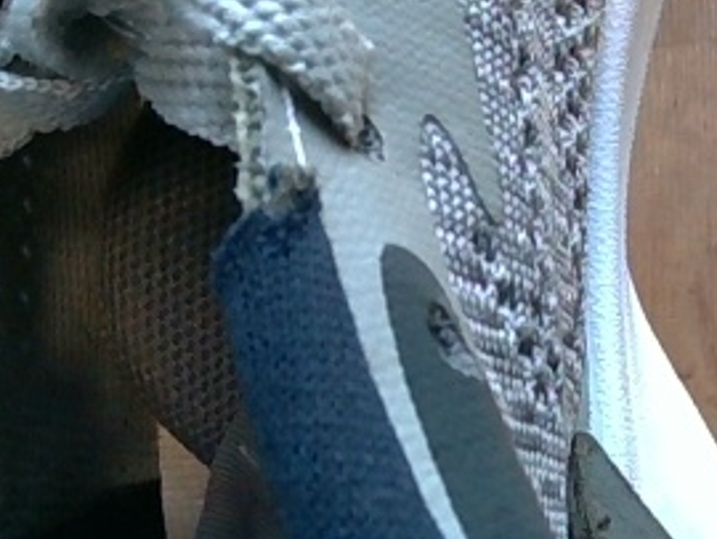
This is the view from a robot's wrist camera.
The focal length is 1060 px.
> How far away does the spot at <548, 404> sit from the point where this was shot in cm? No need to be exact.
9 centimeters
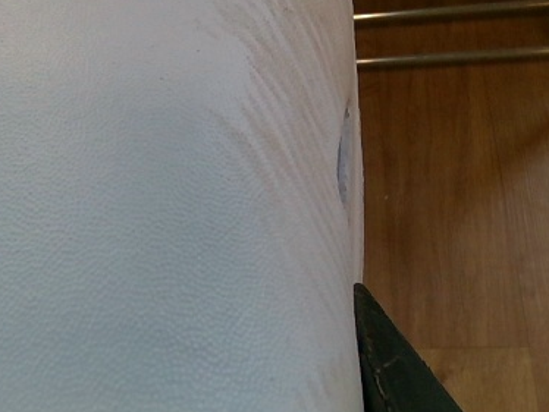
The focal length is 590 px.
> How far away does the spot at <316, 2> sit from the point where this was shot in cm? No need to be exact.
9 centimeters
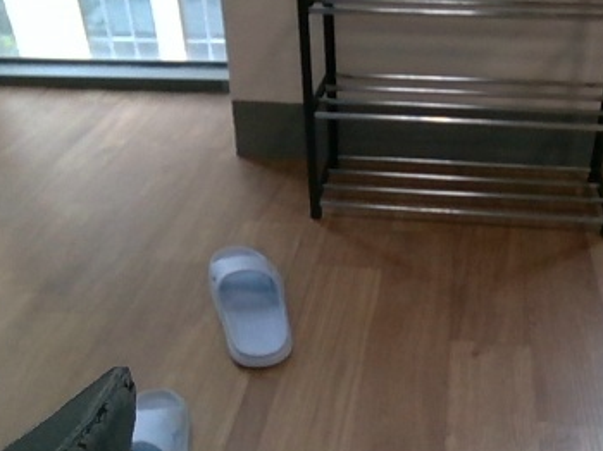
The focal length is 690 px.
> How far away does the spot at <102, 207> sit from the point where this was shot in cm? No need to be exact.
123 centimeters
